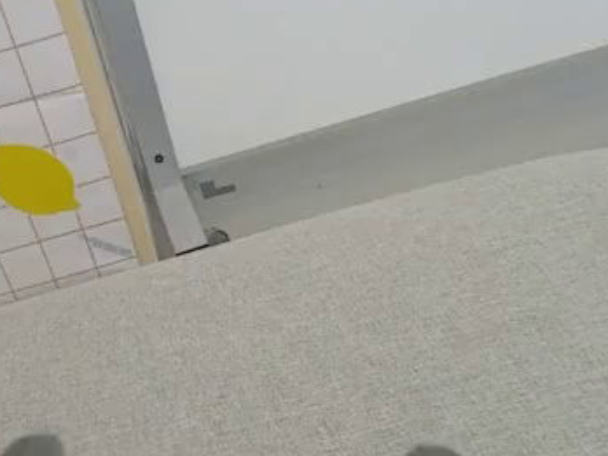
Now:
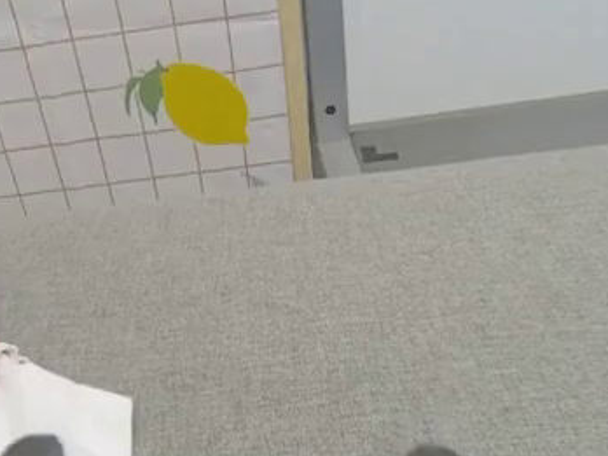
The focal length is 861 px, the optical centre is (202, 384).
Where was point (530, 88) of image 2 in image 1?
[340, 109]
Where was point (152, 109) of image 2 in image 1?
out of view
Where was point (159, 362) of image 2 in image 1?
out of view
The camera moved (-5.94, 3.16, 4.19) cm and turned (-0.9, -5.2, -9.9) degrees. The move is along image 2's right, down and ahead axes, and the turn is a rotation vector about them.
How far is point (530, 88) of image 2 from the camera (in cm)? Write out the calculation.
In image 1: (340, 109)
Lens distortion: small
Without the rotation = (340, 109) rotated by (0.9, 5.2, 9.9) degrees = (470, 123)
Shift in x = 470 − 530 = -60 px
Pixels from centre = 470 − 202 = 268 px
Depth = (focal length × move right − pixels from centre × move ahead) / shift = (861 × (-5.94) − 268 × 4.19) / (-60) = (-5114.34 − 1122.92) / (-60) = -6237.26 / (-60) = 104.0 cm
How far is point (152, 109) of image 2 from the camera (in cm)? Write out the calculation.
In image 1: out of view, so can't triangulate
Depth ≈ 86.5 cm
